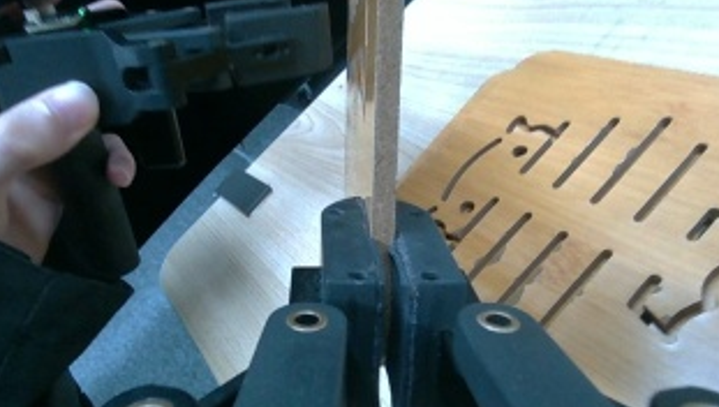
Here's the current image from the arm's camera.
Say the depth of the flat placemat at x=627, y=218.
That's 160 millimetres.
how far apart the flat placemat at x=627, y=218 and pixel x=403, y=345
The distance is about 110 millimetres.
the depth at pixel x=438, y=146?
226 millimetres from the camera.
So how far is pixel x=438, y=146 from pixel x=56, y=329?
Approximately 181 millimetres.
